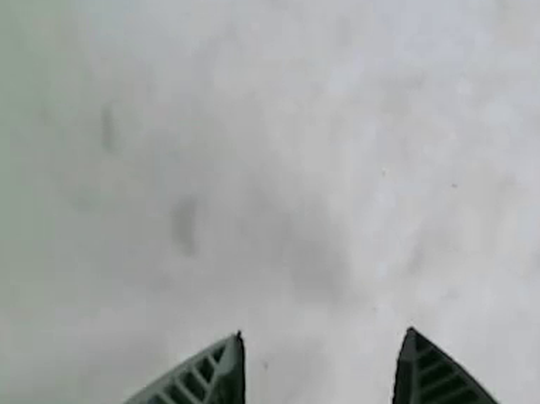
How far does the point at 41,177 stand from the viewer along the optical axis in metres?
0.132

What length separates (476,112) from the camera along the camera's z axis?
125 millimetres

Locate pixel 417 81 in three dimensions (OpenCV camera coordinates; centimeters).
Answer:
(2.8, -2.3, 12.5)

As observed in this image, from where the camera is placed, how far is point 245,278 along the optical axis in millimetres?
133

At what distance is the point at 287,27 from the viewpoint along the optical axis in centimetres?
12.6

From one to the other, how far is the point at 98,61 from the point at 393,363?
0.283 feet

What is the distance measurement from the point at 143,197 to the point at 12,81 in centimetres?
3.4

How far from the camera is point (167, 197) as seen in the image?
132 mm

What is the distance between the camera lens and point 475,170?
0.415ft

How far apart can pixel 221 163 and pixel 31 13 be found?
47 mm

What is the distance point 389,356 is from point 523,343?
2.7 cm

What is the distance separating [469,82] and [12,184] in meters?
0.093

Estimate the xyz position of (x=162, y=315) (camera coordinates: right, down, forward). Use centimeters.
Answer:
(-2.3, 2.4, 13.6)

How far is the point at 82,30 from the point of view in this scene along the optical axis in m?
0.128

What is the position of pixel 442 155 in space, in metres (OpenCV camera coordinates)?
(0.034, -0.009, 0.127)

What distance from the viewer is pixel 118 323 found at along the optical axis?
0.136 metres

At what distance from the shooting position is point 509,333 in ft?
0.428
